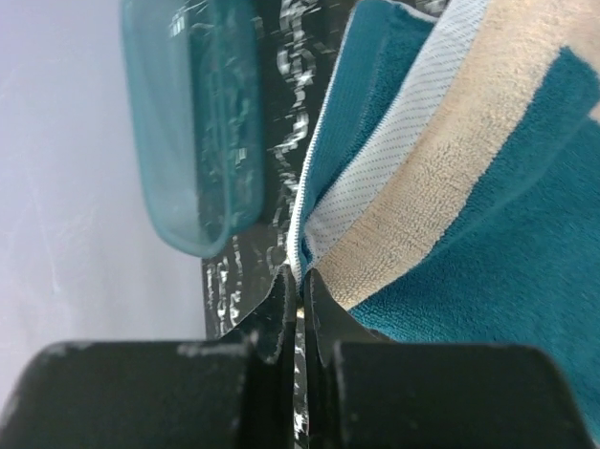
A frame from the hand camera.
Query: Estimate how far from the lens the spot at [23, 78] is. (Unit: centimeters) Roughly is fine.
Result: Close to 47cm.
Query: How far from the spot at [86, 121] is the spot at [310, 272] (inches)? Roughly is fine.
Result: The distance is about 20in.
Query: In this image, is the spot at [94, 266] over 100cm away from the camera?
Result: No
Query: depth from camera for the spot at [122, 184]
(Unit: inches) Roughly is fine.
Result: I'd estimate 23in.
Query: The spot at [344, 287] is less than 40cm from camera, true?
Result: Yes
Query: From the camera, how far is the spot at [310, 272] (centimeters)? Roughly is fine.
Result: I'd say 13cm.
